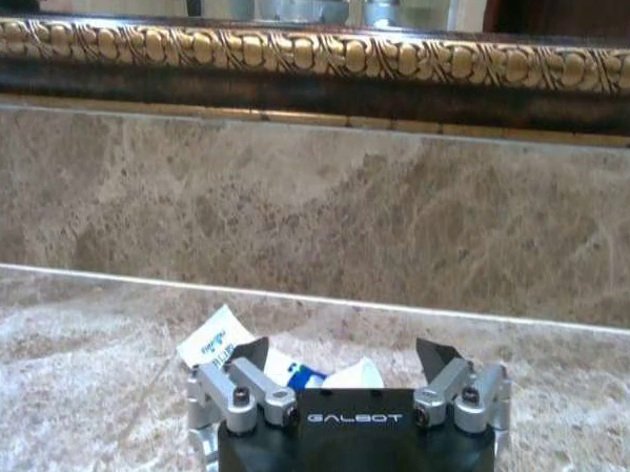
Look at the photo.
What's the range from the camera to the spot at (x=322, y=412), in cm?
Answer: 12.8 centimeters
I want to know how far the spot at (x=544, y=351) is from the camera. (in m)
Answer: 0.271 meters
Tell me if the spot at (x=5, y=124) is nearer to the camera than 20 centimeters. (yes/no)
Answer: No
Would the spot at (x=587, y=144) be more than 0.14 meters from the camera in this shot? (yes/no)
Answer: Yes
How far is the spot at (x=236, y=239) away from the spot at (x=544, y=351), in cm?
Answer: 27.3 centimeters
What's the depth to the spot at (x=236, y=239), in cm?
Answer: 31.9 centimeters
